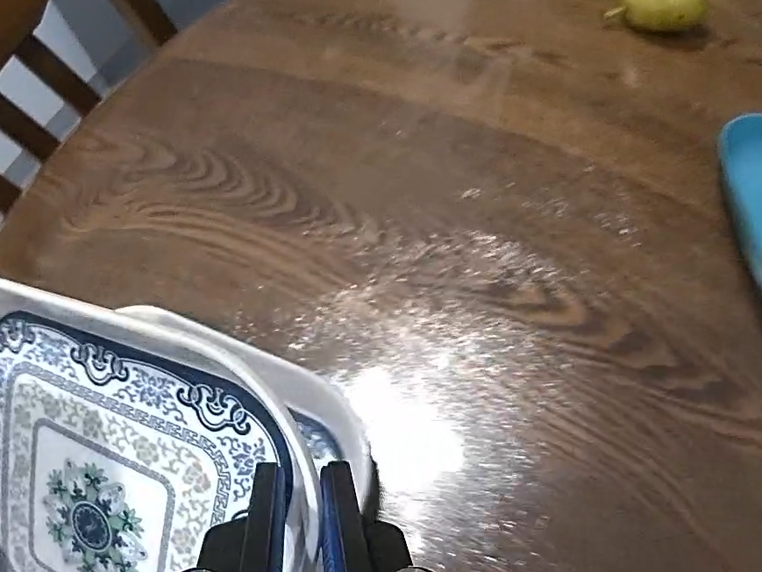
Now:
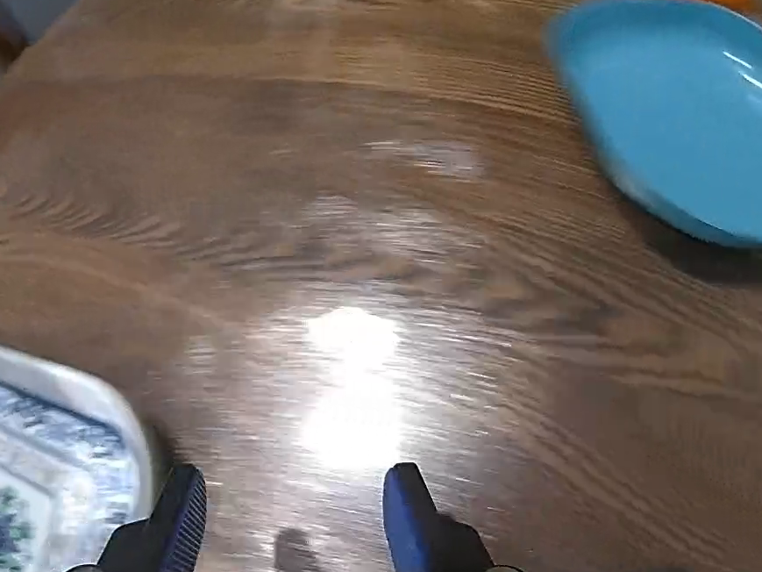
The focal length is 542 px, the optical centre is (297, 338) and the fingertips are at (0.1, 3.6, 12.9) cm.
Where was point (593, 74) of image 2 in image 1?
[749, 181]
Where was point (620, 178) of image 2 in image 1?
[753, 275]
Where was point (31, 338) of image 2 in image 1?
[199, 313]
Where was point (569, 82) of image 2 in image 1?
[730, 184]
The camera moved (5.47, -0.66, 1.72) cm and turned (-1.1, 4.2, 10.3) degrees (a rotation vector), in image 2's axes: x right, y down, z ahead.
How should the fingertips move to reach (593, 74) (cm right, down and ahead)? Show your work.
Same point in image 1: (749, 181)
Lens distortion: too large to triangulate
Estimated depth ≈ 18.0 cm
Right of the camera ≈ 12.2 cm
Down from the camera ≈ -10.9 cm
From the fingertips = (right, down, depth) - fingertips = (12.2, -10.9, 18.0) - (0.1, 3.6, 12.9) = (12.1, -14.5, 5.1) cm
Is that point where the fingertips would close? no
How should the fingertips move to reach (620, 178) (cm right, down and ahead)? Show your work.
Same point in image 1: (753, 275)
Lens distortion: too large to triangulate
Estimated depth ≈ 15.8 cm
Right of the camera ≈ 11.2 cm
Down from the camera ≈ -5.6 cm
From the fingertips = (right, down, depth) - fingertips = (11.2, -5.6, 15.8) - (0.1, 3.6, 12.9) = (11.1, -9.2, 2.9) cm
Is that point where the fingertips would close? no
